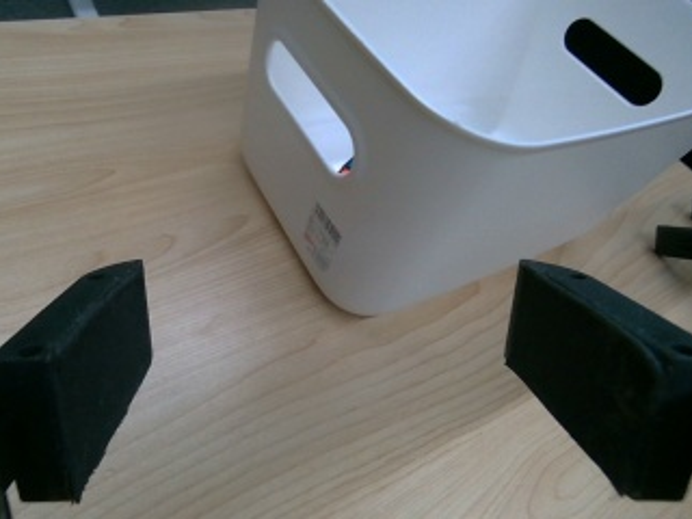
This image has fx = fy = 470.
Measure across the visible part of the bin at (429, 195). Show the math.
True size ≈ 25.0 cm
Edge pixels: (245, 157), (682, 157)
Apparent size = 682 − 245 = 437 px
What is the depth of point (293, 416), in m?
0.24
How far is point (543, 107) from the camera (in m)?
0.37
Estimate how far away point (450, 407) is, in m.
0.26
